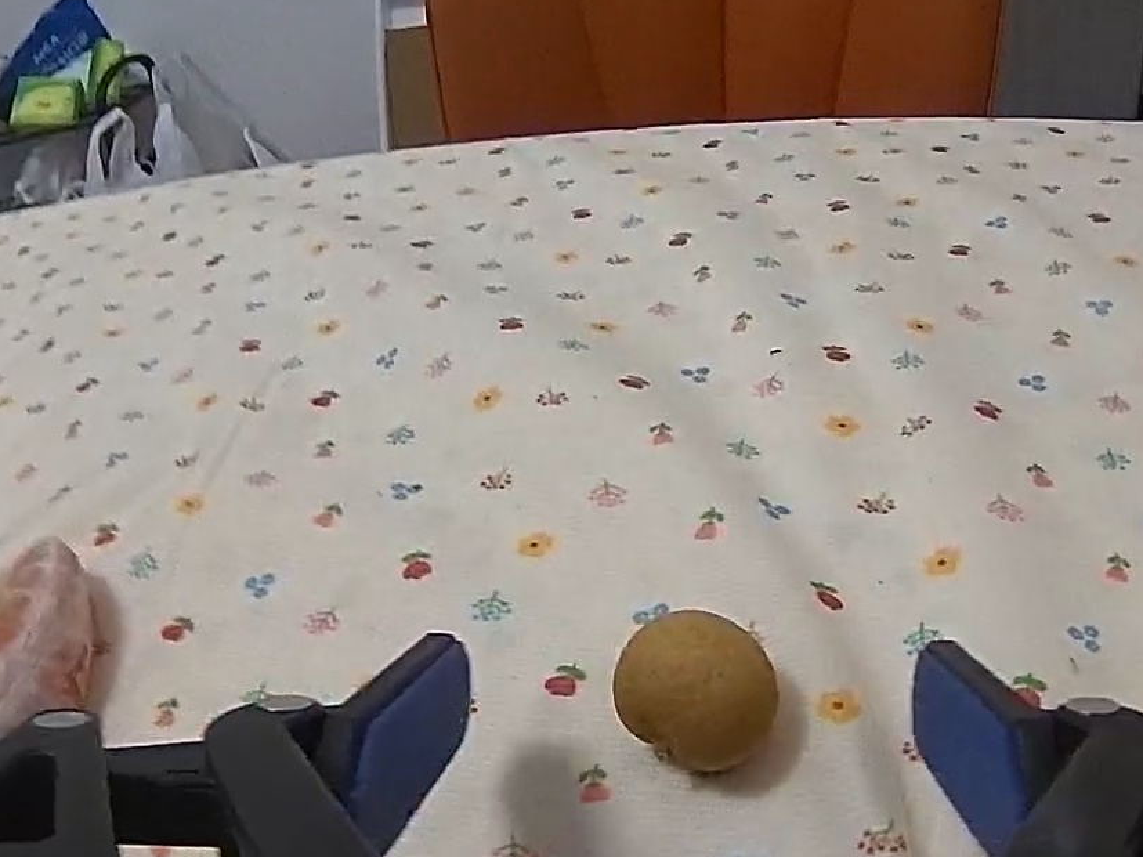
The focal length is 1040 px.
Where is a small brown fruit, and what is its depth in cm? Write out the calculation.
Pixel: (694, 691)
Edges: (620, 652), (773, 728)
Size in pixels = √((773 - 620)² + (728 - 652)²) = 171 px
Real size ≈ 2.8 cm
Depth = focal length · real size / size in pixels = 1040 · 2.8 / 171 = 17.0 cm
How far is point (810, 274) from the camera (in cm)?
30.5
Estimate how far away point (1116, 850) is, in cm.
6.8
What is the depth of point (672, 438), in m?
0.235
